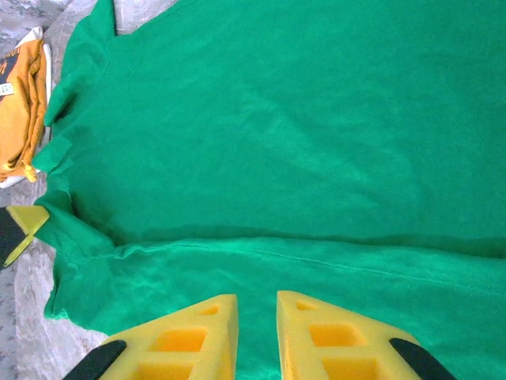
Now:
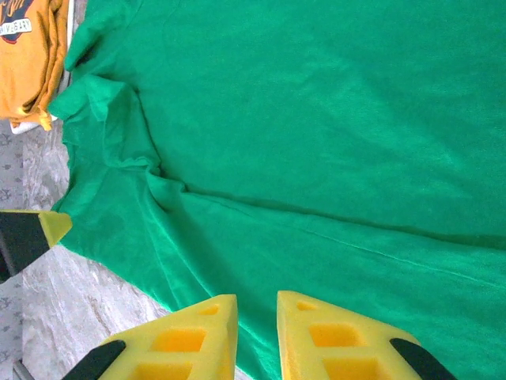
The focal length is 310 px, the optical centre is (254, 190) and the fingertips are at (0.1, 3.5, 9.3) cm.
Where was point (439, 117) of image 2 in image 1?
[346, 142]
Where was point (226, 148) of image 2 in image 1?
[189, 184]
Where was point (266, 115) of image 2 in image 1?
[217, 153]
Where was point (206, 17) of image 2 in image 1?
[163, 73]
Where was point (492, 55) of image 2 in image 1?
[375, 91]
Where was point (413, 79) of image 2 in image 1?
[323, 113]
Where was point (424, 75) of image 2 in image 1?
[331, 109]
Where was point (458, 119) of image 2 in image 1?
[360, 143]
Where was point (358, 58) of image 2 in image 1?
[282, 99]
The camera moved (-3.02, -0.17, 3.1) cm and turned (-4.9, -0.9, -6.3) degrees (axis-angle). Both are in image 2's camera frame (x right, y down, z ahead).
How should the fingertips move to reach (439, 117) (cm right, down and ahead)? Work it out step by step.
Same point in image 1: (346, 142)
Lens distortion: small
With the camera's turn undone = (346, 142) rotated by (4.9, 0.9, 6.3) degrees = (359, 125)
Shift in x = 359 - 439 = -80 px
Pixels from centre = 359 - 254 = 105 px
Depth = (focal length * move right - pixels from centre * move ahead) / shift = (310 * (-3.02) - 105 * 3.1) / (-80) = (-936.2 - 325.5) / (-80) = -1261.7 / (-80) = 15.8 cm
Right of the camera ~ 9.6 cm
Down from the camera ~ -3.8 cm
Offset = (right, down, depth) - fingertips = (9.6, -3.8, 15.8) - (0.1, 3.5, 9.3) = (9.5, -7.3, 6.5) cm
Between the fingers? no
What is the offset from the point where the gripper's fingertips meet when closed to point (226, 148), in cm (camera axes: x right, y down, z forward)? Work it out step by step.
Same point in image 1: (189, 184)
Lens distortion: small
With the camera's turn undone = (189, 184) rotated by (4.9, 0.9, 6.3) degrees = (196, 151)
Shift in x = 196 - 226 = -30 px
Pixels from centre = 196 - 254 = -58 px
Depth = (focal length * move right - pixels from centre * move ahead) / shift = (310 * (-3.02) - (-58) * 3.1) / (-30) = (-936.2 - (-179.8)) / (-30) = -756.4 / (-30) = 25.2 cm
Right of the camera = (x - centre x) * depth / focal length = (226 - 254) * 25.2 / 310 = -2.3 cm
Down from the camera = (y - centre y) * depth / focal length = (148 - 190) * 25.2 / 310 = -3.4 cm
Offset = (right, down, depth) - fingertips = (-2.3, -3.4, 25.2) - (0.1, 3.5, 9.3) = (-2.4, -6.9, 15.9) cm
Between the fingers? no
